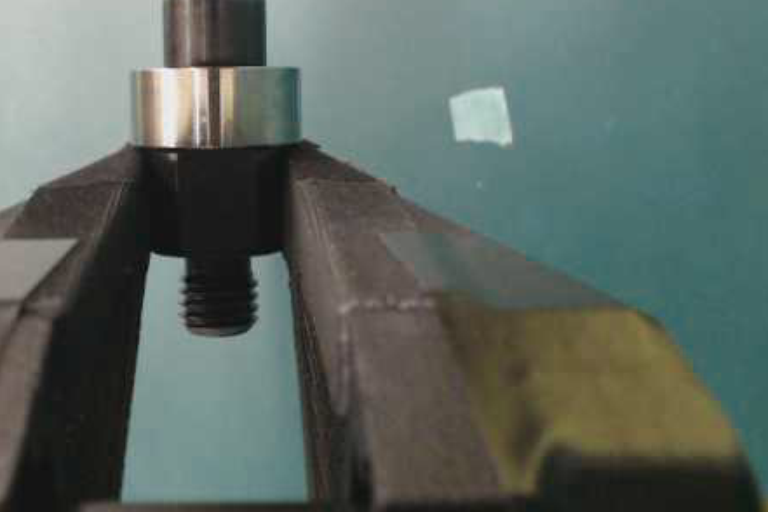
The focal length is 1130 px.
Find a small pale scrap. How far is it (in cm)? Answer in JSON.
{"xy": [481, 117], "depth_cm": 23.6}
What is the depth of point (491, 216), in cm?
22.7
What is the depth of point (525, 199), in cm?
22.7
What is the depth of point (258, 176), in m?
0.151
